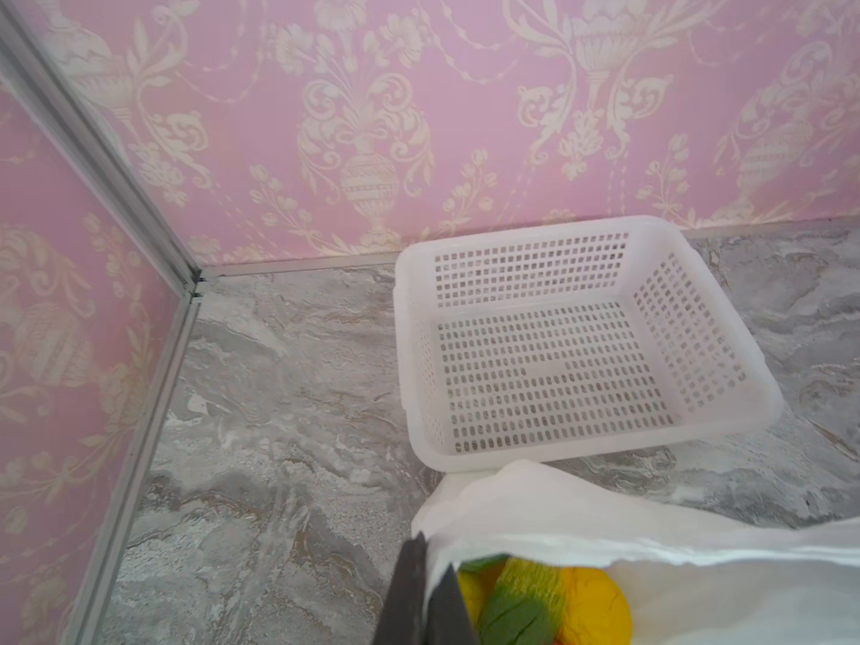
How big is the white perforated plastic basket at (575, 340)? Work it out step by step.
Real size ≈ 35.5 cm
Opposite edges: (399, 362), (739, 317)
Size in pixels = sqrt((739 - 399)^2 + (362 - 317)^2) = 343 px
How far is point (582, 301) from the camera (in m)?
0.566
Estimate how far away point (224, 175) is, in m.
0.542
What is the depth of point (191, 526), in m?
0.436
